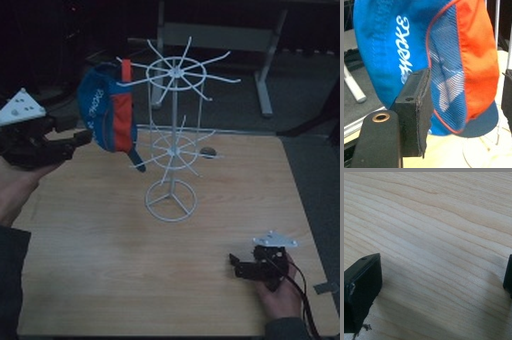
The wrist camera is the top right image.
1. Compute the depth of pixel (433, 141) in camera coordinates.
about 46.8 cm
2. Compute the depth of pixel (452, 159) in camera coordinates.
about 42.7 cm
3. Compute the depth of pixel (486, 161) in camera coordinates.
about 41.1 cm
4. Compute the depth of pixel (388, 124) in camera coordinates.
about 7.0 cm
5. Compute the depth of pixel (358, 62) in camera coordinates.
about 196.0 cm
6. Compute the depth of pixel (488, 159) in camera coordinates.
about 41.4 cm
